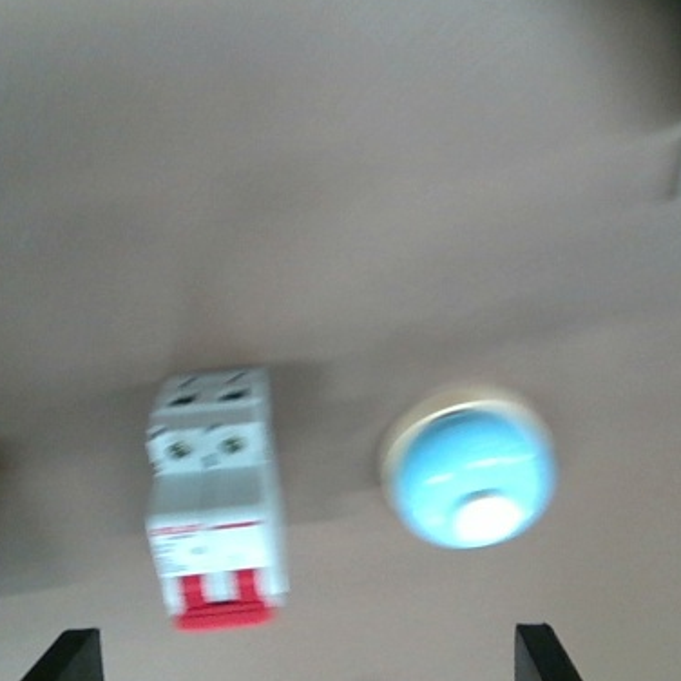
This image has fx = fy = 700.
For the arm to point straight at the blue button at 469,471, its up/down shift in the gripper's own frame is 2 centimetres up.
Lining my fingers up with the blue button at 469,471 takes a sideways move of 5 centimetres to the right.
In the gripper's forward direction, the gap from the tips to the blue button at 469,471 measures 9 centimetres.
